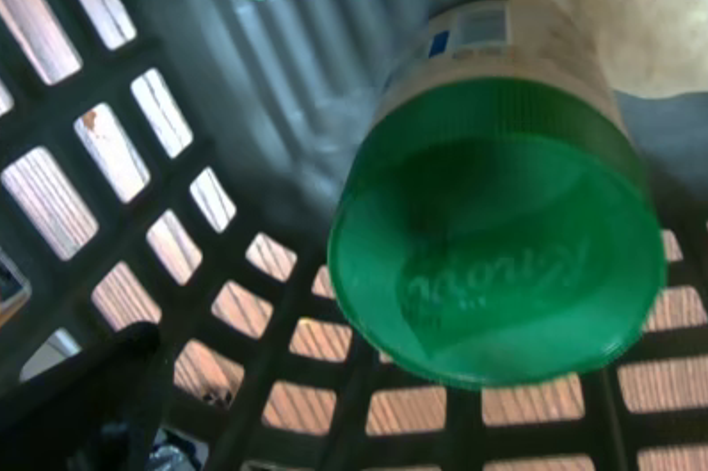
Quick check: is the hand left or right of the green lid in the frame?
Left.
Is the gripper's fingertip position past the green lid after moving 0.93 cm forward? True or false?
False.
